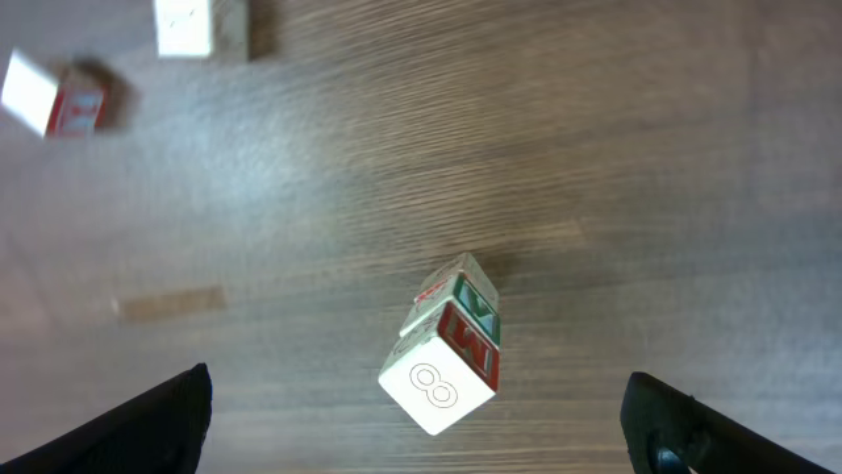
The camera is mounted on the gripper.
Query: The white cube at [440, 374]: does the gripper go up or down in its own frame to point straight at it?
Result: Down.
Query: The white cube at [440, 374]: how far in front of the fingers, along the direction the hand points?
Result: ~42mm.
